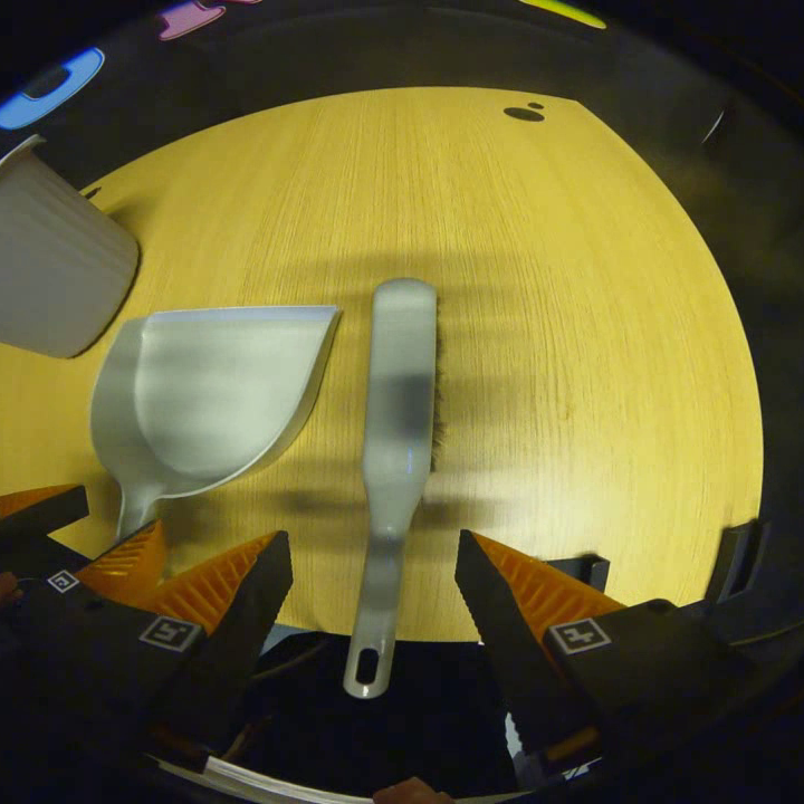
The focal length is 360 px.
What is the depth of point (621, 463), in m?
0.207
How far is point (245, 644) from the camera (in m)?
0.082
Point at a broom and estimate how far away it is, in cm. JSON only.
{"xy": [398, 413], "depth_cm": 19.4}
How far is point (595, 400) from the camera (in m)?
0.218
